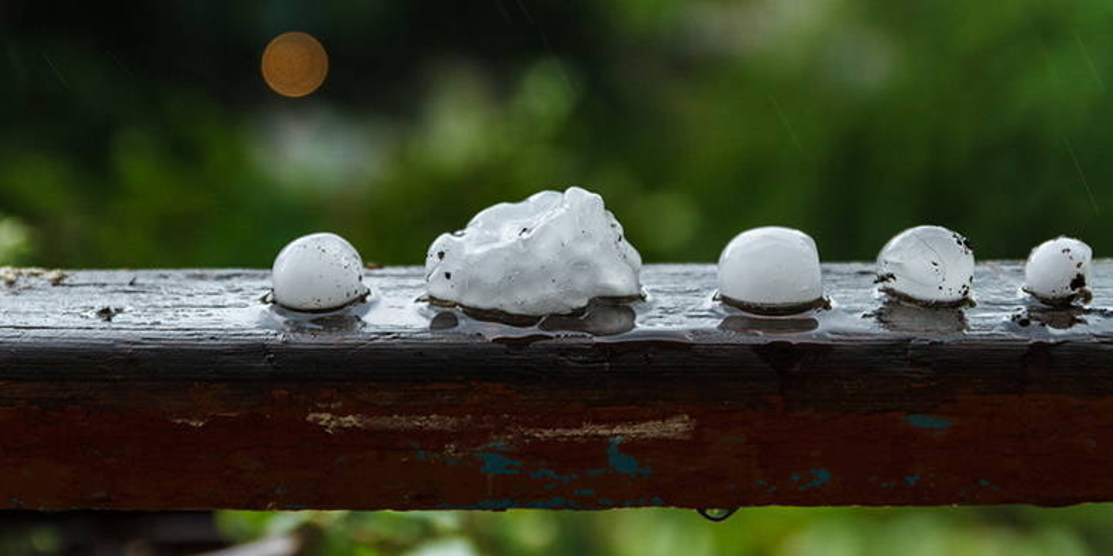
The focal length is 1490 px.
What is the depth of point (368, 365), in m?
0.348
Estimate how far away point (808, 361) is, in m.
0.347
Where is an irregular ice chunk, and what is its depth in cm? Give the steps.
Position in the image: (534, 255)
Endpoints: (425, 267), (631, 247)
Span in the image = √((631 - 425)² + (267 - 247)²) = 207 px
Physical span ≈ 5.2 cm
Depth = focal length · physical span / span in the image = 1490 · 5.2 / 207 = 37.4 cm
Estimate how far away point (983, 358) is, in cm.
34.6
